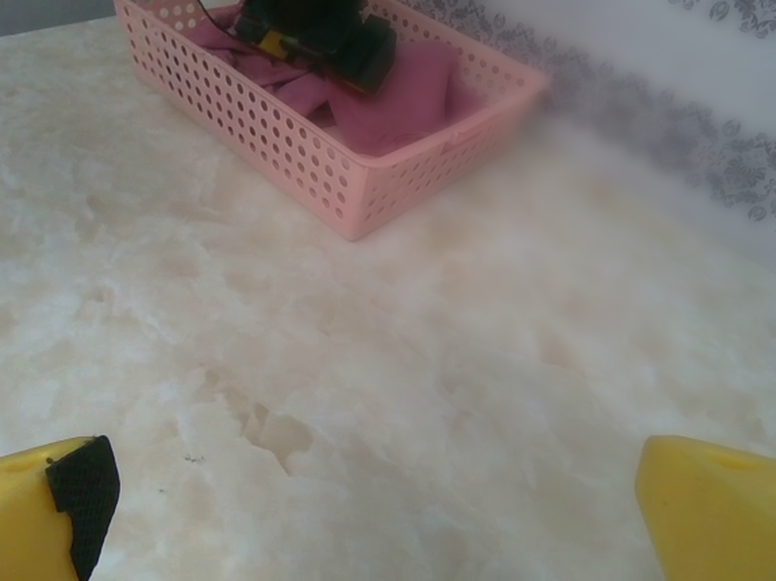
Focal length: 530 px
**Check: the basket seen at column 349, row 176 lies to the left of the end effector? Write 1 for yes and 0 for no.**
1

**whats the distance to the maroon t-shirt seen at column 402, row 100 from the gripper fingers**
approx. 17.1 inches

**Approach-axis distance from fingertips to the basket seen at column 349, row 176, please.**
approx. 11.2 inches

